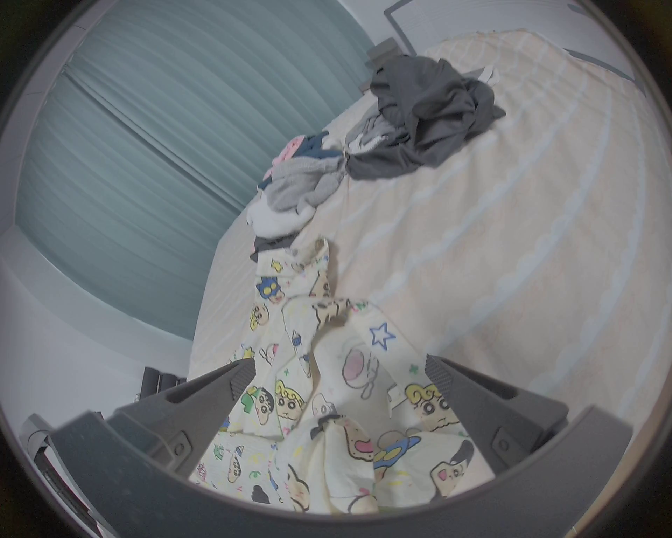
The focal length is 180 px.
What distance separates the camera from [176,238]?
1.16m

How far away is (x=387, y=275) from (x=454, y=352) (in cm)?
10.4

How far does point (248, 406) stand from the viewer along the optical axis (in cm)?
21.9

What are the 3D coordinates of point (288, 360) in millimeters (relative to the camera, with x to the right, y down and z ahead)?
(-57, 111, 204)

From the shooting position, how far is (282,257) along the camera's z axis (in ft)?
0.89

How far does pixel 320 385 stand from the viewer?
0.580ft

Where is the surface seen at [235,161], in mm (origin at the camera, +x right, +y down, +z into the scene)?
(-707, -756, 1059)

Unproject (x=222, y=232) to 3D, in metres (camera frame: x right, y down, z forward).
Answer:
(-0.920, -0.297, 1.309)

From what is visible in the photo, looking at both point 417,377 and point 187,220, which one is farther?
point 187,220

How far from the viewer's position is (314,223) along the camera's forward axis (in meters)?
0.36

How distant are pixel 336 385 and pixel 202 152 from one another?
148.9 cm

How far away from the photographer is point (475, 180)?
176 mm

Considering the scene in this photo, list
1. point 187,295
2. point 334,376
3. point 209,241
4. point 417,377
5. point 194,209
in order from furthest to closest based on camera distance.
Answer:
point 187,295
point 209,241
point 194,209
point 334,376
point 417,377

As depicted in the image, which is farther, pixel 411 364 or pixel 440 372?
pixel 411 364

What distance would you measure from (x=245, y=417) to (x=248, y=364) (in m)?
0.24

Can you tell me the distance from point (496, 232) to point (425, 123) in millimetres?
195

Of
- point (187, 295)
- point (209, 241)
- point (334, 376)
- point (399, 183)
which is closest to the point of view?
point (334, 376)

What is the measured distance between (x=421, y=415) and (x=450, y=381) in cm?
7.6

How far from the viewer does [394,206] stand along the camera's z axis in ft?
0.80

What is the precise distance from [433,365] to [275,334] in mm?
234

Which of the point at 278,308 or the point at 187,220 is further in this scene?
the point at 187,220

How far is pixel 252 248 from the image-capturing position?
55.8 cm

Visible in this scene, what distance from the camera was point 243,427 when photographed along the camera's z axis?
0.20 meters
